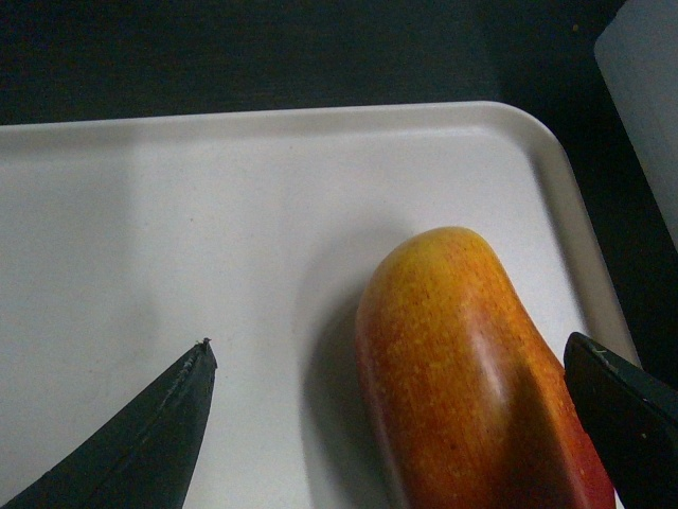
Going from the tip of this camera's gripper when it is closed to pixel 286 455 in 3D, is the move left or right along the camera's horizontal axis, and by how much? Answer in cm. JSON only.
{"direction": "left", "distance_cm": 2.9}

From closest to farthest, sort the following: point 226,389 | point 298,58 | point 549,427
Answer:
point 549,427
point 226,389
point 298,58

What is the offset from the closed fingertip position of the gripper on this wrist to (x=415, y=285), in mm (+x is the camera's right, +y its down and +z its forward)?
(9, -16, 13)

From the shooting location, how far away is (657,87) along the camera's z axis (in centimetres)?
16.0

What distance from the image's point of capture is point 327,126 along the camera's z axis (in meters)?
0.181

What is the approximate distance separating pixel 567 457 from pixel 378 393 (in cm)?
4.7

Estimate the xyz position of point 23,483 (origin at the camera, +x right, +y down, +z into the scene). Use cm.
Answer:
(-10.5, 7.1, 13.6)

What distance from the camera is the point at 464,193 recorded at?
18.1 centimetres

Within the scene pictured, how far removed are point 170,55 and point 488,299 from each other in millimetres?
177

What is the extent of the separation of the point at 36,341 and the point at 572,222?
20.9 centimetres

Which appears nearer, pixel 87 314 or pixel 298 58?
pixel 87 314

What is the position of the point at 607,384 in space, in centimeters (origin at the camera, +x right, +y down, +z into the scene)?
(5.1, 2.4, 8.4)

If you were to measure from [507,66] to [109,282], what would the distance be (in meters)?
0.204

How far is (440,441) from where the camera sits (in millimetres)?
98

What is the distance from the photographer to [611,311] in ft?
0.543

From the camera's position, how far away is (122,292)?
0.154 m

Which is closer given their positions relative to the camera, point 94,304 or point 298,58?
point 94,304

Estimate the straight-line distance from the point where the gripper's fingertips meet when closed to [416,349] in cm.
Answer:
1.0

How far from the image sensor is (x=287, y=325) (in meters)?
0.156

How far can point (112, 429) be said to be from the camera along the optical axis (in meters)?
0.072

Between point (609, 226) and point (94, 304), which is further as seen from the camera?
point (609, 226)

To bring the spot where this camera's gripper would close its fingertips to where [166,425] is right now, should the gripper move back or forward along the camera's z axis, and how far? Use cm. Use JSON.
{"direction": "back", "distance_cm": 2.2}

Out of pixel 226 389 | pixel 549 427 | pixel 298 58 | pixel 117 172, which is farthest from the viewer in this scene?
pixel 298 58

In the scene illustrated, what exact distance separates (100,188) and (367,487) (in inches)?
5.87

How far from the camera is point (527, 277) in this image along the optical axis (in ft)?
0.559

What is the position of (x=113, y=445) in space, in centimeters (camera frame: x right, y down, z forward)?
(-3.8, 3.0, 6.8)

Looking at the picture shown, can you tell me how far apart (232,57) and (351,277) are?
0.390ft
